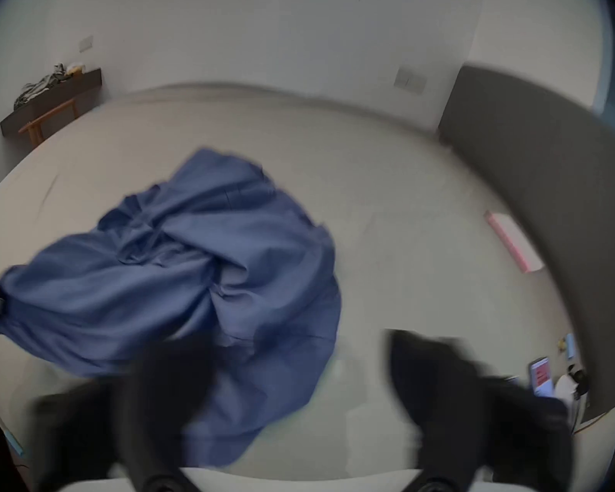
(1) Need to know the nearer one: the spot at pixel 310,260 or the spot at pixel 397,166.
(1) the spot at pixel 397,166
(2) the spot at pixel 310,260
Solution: (2)
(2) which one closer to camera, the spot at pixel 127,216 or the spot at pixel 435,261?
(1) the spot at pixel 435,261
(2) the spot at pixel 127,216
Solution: (2)
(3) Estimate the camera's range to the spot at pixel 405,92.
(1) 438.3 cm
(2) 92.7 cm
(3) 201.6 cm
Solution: (2)
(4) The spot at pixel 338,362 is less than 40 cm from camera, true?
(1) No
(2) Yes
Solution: (2)
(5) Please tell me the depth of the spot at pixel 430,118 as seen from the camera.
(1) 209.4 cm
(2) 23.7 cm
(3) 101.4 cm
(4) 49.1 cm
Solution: (3)
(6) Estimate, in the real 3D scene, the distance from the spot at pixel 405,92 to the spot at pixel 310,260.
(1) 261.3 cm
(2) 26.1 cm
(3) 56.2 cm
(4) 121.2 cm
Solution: (4)
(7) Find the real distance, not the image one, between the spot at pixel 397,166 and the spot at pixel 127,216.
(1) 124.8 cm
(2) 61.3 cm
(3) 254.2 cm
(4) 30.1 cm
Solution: (2)
